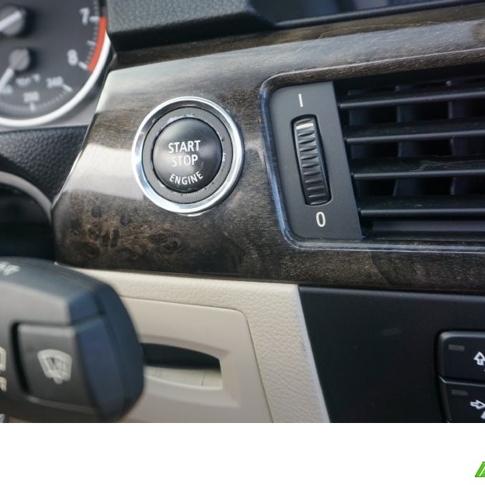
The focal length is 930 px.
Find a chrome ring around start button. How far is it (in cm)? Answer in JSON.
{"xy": [190, 158], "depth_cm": 29.9}
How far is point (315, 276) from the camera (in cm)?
28.8
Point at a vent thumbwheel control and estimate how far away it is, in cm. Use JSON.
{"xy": [311, 162], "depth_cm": 28.6}
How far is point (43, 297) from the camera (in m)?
0.237
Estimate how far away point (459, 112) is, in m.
0.278
